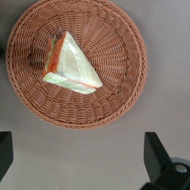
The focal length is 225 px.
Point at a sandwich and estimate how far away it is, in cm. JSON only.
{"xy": [68, 65], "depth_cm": 41.0}
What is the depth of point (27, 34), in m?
0.475
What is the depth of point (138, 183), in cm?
59.8
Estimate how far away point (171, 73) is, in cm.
50.8
